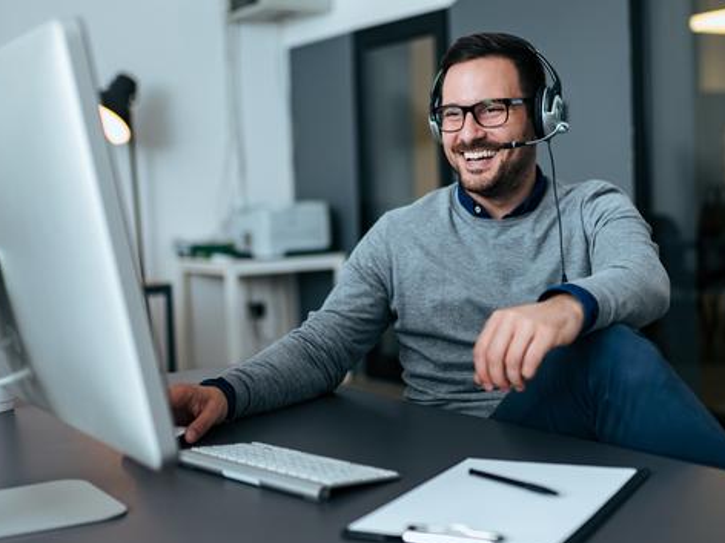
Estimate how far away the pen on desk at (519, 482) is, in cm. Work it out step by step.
Edges: (467, 470), (559, 494)
Real span: about 8.8 cm
Span in the image = sqrt((559 - 467)^2 + (494 - 470)^2) = 95 px
Focal length: about 1040 px
Distance = focal length * real span / span in the image = 1040 * 8.8 / 95 = 96.3 cm
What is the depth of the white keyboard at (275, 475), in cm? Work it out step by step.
Edges: (178, 454), (398, 476)
Real span: about 22.3 cm
Span in the image = sqrt((398 - 178)^2 + (476 - 454)^2) = 221 px
Distance = focal length * real span / span in the image = 1040 * 22.3 / 221 = 104.9 cm
